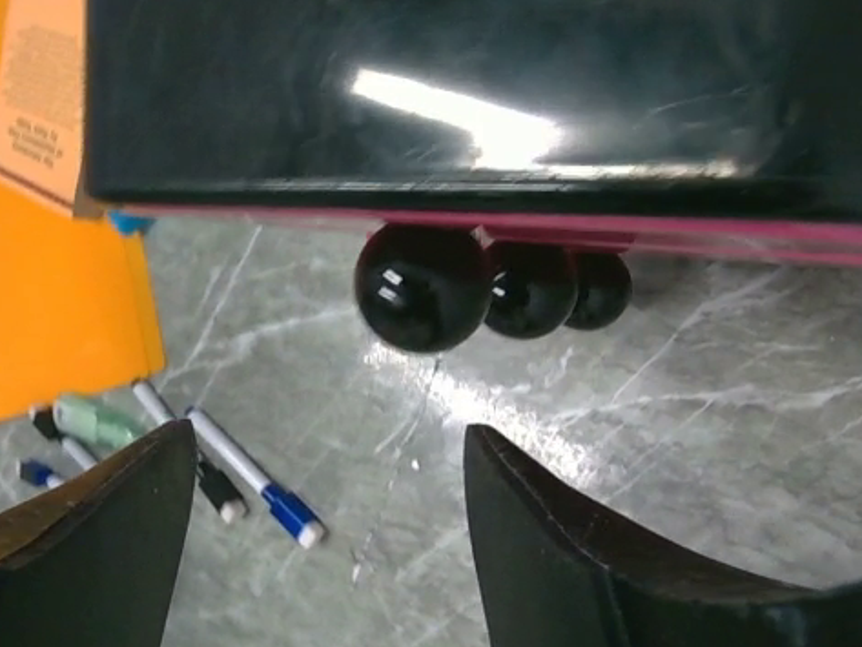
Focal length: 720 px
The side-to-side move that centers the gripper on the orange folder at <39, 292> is 21.5 cm left.
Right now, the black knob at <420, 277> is 3.9 cm from the gripper tips.
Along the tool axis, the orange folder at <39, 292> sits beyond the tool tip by 26.9 cm.
